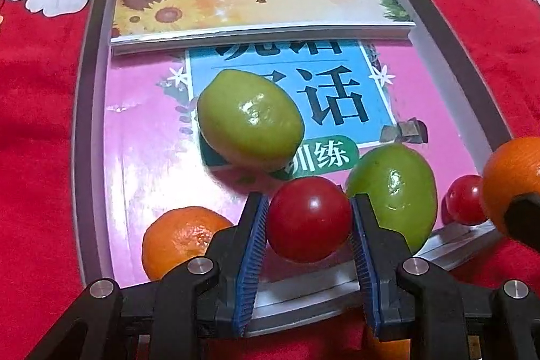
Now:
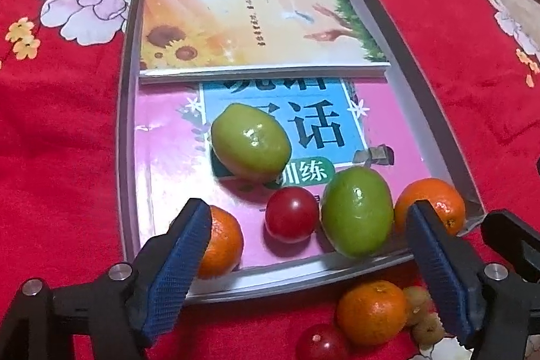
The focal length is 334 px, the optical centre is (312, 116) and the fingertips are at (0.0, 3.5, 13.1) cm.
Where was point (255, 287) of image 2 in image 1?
[263, 309]
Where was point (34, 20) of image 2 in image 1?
out of view
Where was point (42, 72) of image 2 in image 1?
[3, 51]
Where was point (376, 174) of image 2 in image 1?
[415, 153]
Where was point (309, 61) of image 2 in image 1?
[320, 20]
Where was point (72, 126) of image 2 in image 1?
[35, 113]
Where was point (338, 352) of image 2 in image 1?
out of view
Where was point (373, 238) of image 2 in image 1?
[413, 235]
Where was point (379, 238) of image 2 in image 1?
[420, 235]
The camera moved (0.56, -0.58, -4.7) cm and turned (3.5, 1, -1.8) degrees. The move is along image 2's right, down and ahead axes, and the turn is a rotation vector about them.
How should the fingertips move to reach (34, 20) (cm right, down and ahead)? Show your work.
Match in image 1: out of view, so can't triangulate
Depth ~ 19.5 cm
Right of the camera ~ -22.9 cm
Down from the camera ~ -7.9 cm
Offset = (right, down, depth) - fingertips = (-22.9, -7.9, 19.5) - (0.0, 3.5, 13.1) = (-22.9, -11.4, 6.4) cm
Between the fingers? no
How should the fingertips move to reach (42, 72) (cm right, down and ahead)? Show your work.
Match in image 1: (3, 51)
Lens distortion: too large to triangulate
Depth ~ 17.9 cm
Right of the camera ~ -19.3 cm
Down from the camera ~ -3.2 cm
Offset = (right, down, depth) - fingertips = (-19.3, -3.2, 17.9) - (0.0, 3.5, 13.1) = (-19.3, -6.7, 4.8) cm
Between the fingers? no
